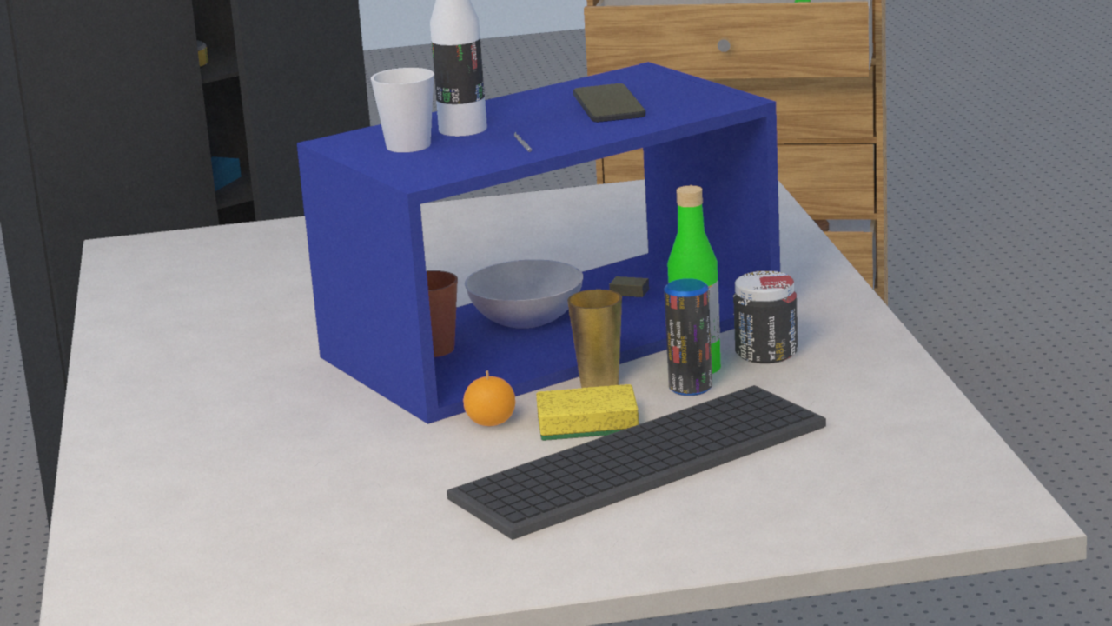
From this vantage point, how far off is the spot at pixel (583, 222) (m)? -> Approx. 3.30 m
From this vantage point, how far off is the phone at (609, 103) (m)? -> Approx. 2.81 m
From this vantage point, how far off is the jar at (765, 317) (m)? -> Approx. 2.72 m
From this vantage point, how far off is the spot at pixel (1035, 76) (m)? -> Approx. 6.41 m
